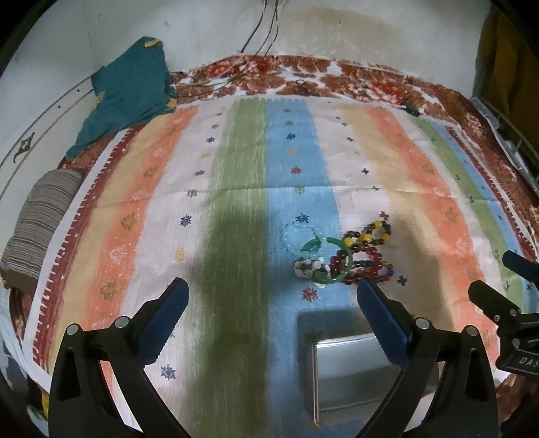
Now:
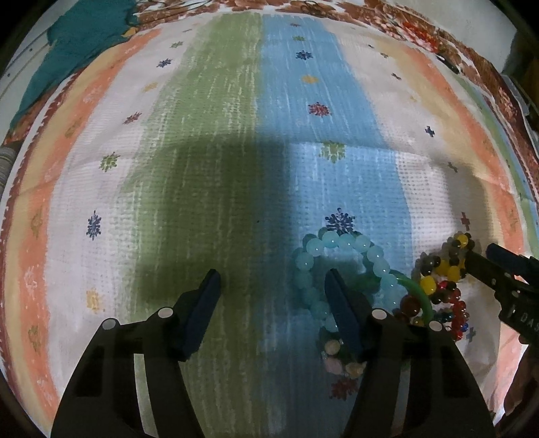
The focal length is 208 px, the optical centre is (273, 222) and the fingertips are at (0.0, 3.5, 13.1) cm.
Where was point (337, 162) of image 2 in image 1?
[301, 194]
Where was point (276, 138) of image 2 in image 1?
[273, 186]
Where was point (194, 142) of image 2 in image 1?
[237, 188]
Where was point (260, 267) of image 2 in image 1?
[267, 235]
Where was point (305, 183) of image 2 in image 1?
[286, 204]
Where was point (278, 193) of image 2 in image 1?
[274, 208]
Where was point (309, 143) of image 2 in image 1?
[288, 187]
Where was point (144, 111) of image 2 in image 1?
[206, 170]
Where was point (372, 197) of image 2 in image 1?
[318, 207]
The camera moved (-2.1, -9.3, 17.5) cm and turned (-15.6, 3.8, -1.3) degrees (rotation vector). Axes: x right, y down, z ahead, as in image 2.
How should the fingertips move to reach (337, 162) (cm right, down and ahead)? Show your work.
Match in image 1: (301, 194)
Lens distortion: small
Corrected for the turn = (301, 194) rotated by (15.6, -3.8, 1.3) degrees = (290, 134)
Shift in x = 290 − 337 = -47 px
Pixels from centre = 290 − 273 = 17 px
Depth = (focal length × move right − pixels from centre × move ahead) ÷ shift = (208 × (-2.1) − 17 × 17.5) ÷ (-47) = (-436.8 − 297.5) ÷ (-47) = -734.3 ÷ (-47) = 15.6 cm
Right of the camera ≈ 5.2 cm
Down from the camera ≈ -4.8 cm
Offset = (right, down, depth) − fingertips = (5.2, -4.8, 15.6) − (0.0, 3.5, 13.1) = (5.2, -8.3, 2.5) cm
Between the fingers? no
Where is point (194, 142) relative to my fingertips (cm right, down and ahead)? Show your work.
Match in image 1: (237, 188)
Lens distortion: too large to triangulate
Depth by eye ≈ 14.7 cm
Right of the camera ≈ -6.2 cm
Down from the camera ≈ -6.3 cm
Offset = (right, down, depth) − fingertips = (-6.2, -6.3, 14.7) − (0.0, 3.5, 13.1) = (-6.2, -9.8, 1.6) cm
Between the fingers? no
